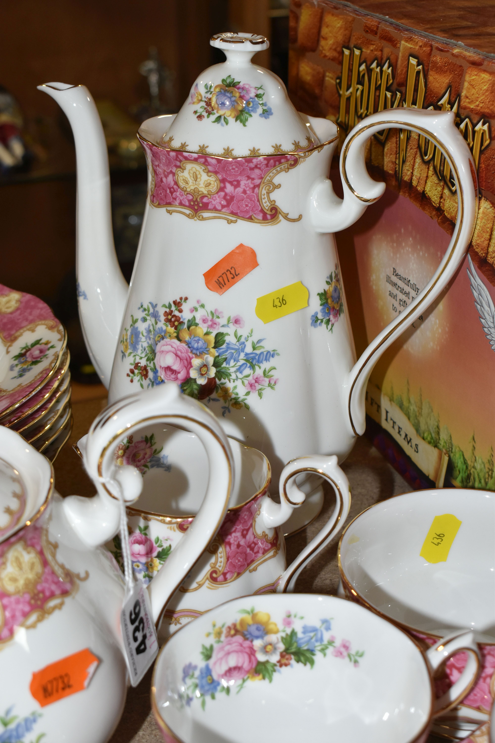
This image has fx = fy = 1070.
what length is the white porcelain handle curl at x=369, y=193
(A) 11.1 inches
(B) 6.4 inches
(B)
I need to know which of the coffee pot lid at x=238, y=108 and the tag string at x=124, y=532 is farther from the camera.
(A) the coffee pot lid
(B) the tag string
(A)
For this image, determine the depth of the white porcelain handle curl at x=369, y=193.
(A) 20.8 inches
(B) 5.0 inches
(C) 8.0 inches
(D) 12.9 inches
(A)
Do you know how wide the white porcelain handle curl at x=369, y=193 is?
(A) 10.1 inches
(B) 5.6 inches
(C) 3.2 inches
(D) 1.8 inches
(C)
